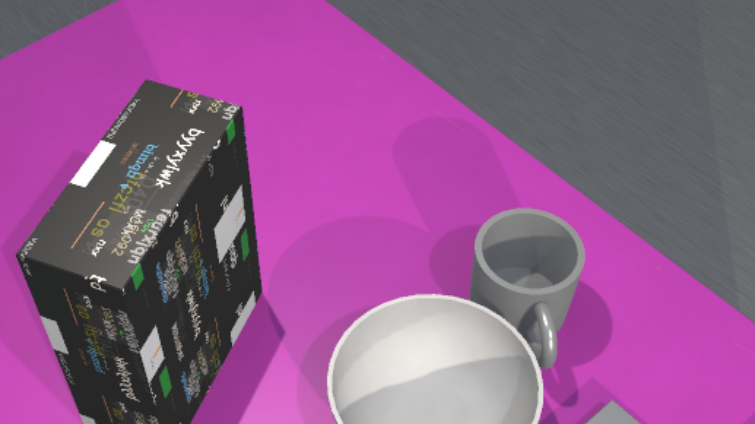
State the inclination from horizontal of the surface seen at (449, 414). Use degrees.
0 degrees
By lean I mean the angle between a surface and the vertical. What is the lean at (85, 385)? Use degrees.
0 degrees
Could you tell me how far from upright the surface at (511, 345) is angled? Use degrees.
14 degrees
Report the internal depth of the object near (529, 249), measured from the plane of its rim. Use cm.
5.8 centimeters
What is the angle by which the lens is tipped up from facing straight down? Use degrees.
40 degrees
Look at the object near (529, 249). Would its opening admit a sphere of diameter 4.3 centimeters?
Yes
